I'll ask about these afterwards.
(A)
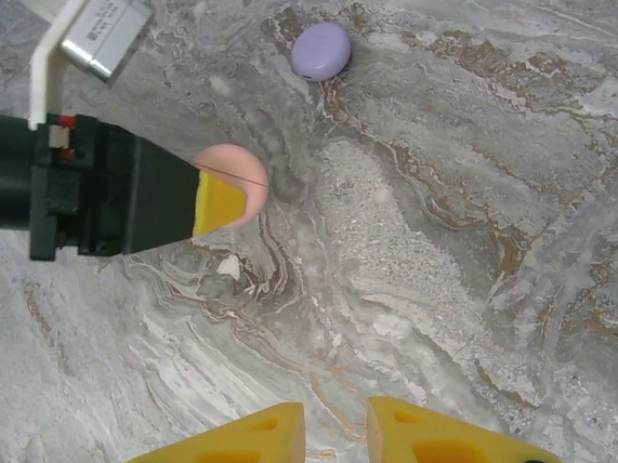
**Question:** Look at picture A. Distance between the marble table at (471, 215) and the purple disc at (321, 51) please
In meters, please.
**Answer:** 0.180 m.

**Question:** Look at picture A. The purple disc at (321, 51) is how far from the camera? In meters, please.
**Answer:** 0.336 m.

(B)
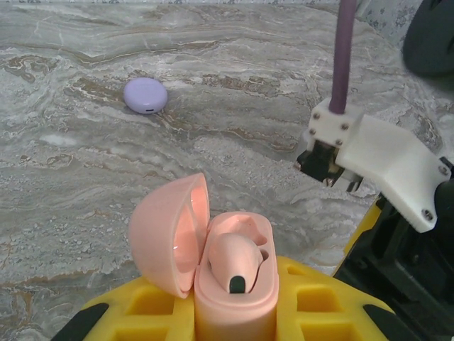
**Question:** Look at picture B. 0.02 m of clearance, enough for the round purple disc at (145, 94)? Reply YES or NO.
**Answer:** NO.

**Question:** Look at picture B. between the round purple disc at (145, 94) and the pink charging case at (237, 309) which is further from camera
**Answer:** The round purple disc.

